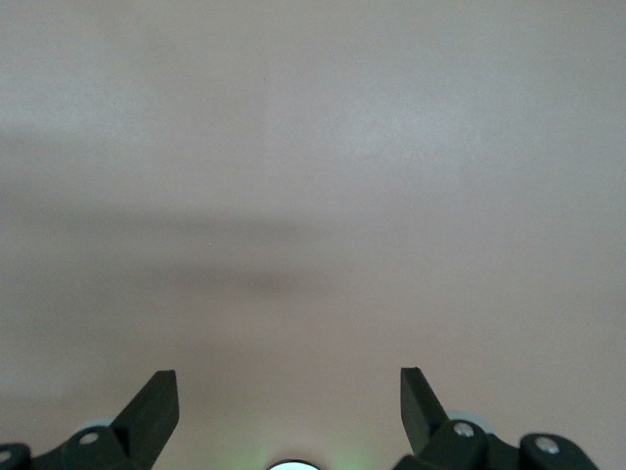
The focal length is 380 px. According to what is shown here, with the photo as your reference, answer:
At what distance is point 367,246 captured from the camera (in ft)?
2.010

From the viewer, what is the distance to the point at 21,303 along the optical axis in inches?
26.35

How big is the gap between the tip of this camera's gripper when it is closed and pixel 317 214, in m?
0.454

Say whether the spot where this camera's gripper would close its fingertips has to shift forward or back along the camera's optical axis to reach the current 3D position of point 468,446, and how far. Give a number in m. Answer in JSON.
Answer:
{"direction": "back", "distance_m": 0.066}

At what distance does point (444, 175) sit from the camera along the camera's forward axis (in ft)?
1.916

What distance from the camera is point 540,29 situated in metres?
0.537

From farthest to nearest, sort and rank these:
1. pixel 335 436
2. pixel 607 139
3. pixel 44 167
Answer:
pixel 335 436
pixel 44 167
pixel 607 139

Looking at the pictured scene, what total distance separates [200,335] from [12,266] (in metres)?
0.351

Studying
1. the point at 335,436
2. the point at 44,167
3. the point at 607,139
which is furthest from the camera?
the point at 335,436

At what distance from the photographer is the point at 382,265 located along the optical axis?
2.025 ft

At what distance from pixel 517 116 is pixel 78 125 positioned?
68.4 cm

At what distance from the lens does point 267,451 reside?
2.293 ft

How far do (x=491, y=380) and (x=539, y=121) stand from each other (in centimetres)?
42.8

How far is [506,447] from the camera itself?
0.105 metres

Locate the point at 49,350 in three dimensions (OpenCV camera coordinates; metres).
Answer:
(-0.486, 0.207, 0.684)

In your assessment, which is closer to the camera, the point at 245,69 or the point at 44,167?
the point at 245,69

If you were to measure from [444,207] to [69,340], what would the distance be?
0.693 meters

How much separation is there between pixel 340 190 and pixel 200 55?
297mm

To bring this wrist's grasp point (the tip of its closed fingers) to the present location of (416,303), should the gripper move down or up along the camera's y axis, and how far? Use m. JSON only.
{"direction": "down", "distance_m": 0.050}

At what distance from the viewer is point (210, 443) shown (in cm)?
70.3

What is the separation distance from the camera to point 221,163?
1.971 ft

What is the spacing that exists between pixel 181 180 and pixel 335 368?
40.9cm

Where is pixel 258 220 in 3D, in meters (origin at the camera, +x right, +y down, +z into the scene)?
(-0.092, -0.026, 0.615)

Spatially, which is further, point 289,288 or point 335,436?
point 335,436

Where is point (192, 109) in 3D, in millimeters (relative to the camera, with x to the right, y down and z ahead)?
(-192, -198, 587)

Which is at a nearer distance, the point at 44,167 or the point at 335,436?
the point at 44,167

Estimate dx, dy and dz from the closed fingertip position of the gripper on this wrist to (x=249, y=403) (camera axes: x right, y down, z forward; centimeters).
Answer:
(-10.8, 24.2, 51.7)
